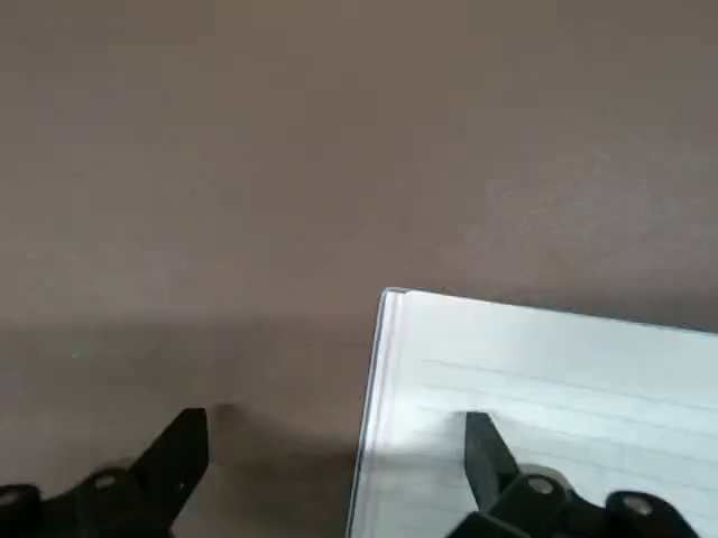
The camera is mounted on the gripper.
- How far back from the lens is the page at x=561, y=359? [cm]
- 14.1 centimetres
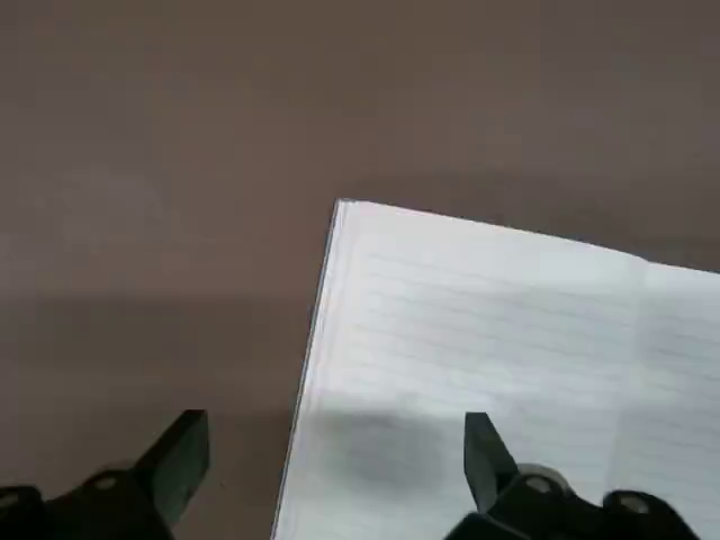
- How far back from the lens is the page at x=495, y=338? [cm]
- 19.7 centimetres
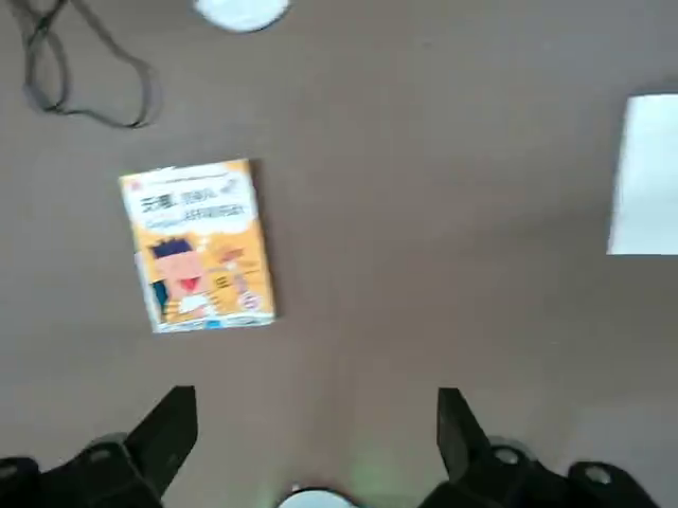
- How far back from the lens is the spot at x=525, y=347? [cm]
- 62.6 centimetres
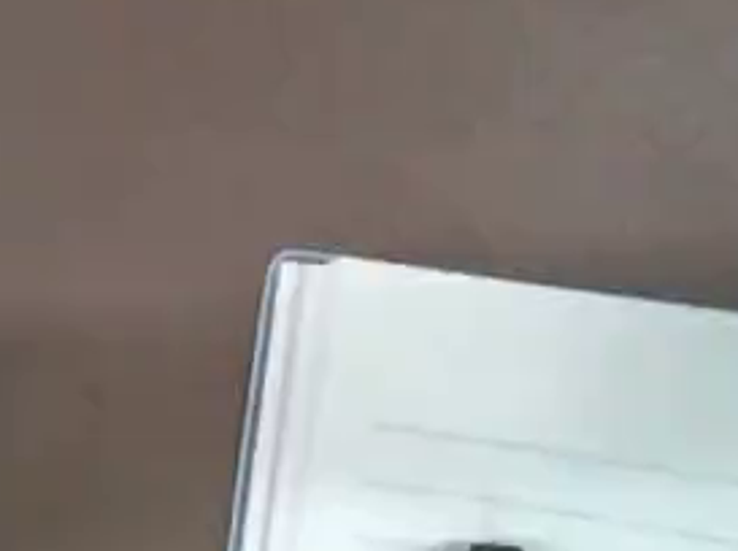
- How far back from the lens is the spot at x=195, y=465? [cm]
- 15.2 centimetres
